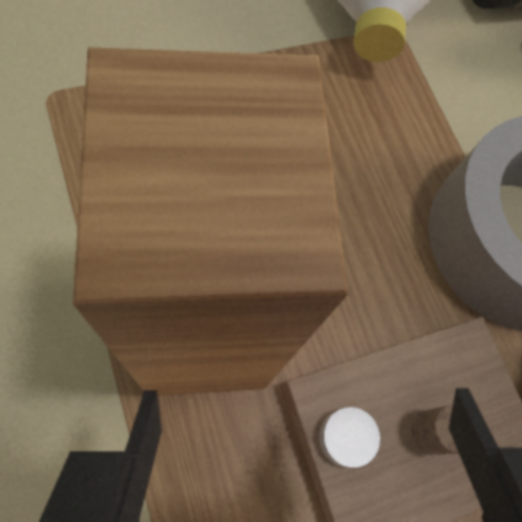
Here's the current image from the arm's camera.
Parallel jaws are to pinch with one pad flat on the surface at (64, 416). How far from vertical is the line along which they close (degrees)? 0°
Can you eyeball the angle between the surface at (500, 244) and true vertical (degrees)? 90°
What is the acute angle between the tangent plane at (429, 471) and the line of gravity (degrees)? 90°
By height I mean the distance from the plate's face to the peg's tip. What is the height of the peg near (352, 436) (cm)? 1.2 cm
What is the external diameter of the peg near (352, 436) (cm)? 2.6 cm
